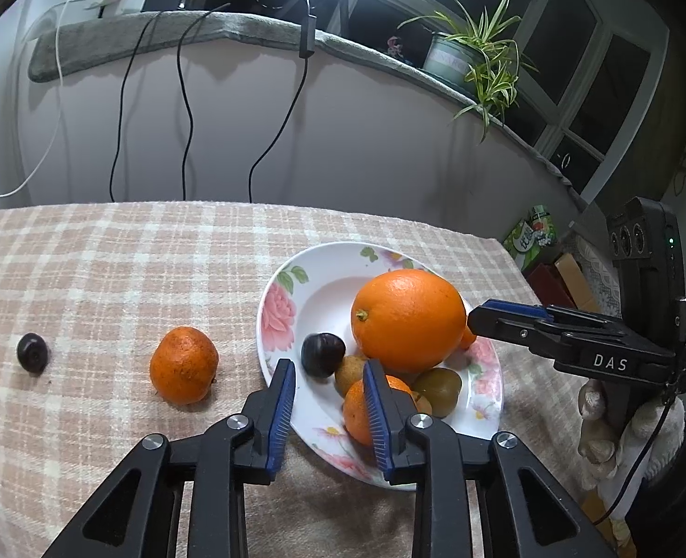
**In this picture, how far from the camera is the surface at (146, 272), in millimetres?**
171

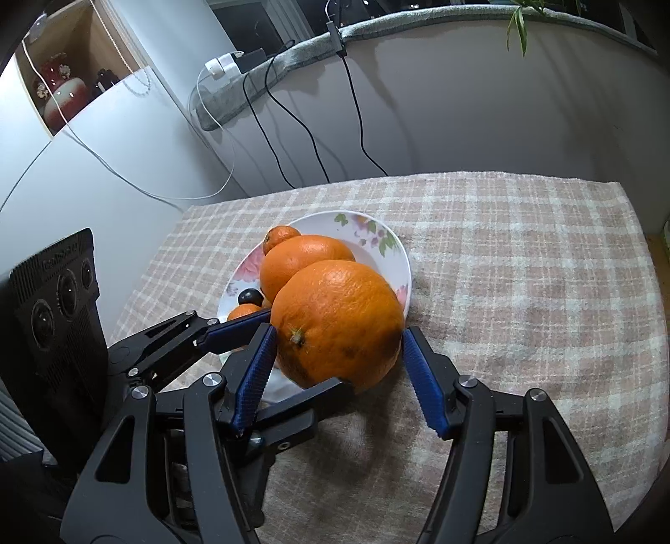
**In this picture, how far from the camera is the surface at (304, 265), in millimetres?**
169

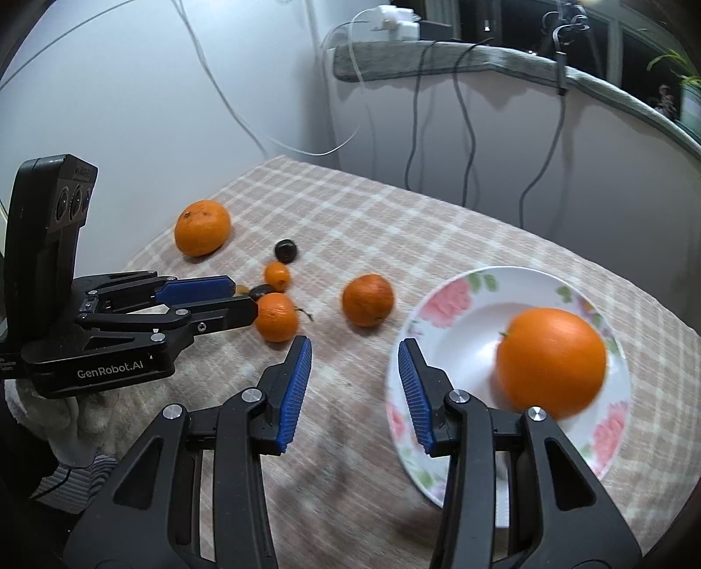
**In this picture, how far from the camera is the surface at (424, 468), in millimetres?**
109

